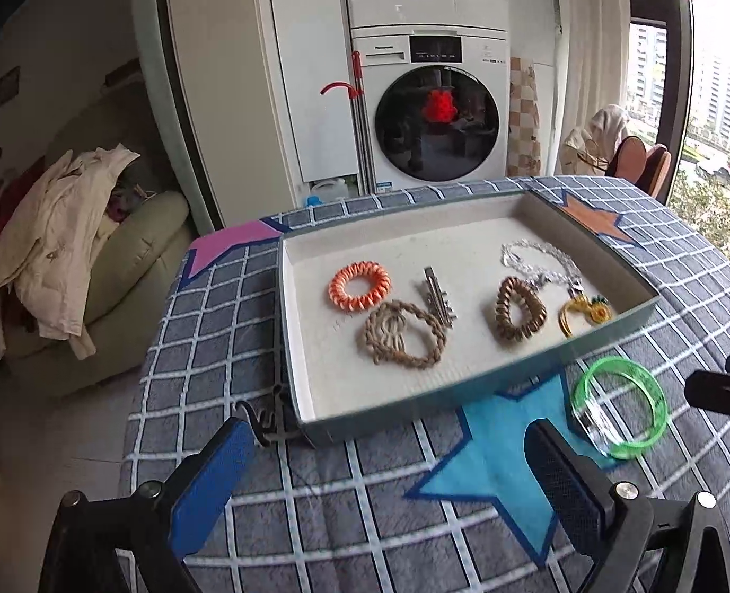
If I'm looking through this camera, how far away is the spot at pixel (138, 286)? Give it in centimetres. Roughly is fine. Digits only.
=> 72
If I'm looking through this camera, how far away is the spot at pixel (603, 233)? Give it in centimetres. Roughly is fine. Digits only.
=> 32
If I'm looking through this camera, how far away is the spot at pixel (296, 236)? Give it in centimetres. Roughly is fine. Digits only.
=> 32
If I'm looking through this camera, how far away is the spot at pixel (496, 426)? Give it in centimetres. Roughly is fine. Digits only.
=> 18
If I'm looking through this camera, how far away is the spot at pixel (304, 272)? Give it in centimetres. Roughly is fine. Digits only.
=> 32
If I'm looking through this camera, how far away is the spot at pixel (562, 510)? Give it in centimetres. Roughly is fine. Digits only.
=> 6
